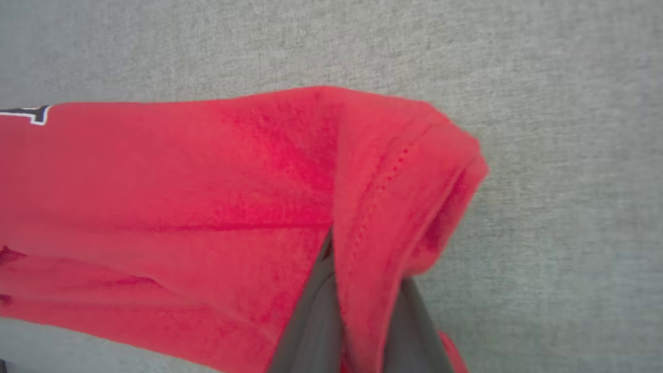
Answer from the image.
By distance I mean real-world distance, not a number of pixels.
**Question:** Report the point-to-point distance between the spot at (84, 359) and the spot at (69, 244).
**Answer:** distance from the spot at (84, 359) to the spot at (69, 244) is roughly 9.4 centimeters

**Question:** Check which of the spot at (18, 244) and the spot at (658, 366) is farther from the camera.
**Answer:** Comparing the spot at (658, 366) and the spot at (18, 244), the more distant object is the spot at (18, 244).

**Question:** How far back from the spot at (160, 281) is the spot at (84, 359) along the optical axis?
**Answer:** The spot at (84, 359) sits deeper in the scene than the spot at (160, 281), by 5.1 centimeters.

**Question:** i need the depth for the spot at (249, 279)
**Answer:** The distance between the camera and the spot at (249, 279) comes out to 13.0 centimeters.

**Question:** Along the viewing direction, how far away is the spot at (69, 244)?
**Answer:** The estimated depth of the spot at (69, 244) from the camera is 16.5 centimeters.

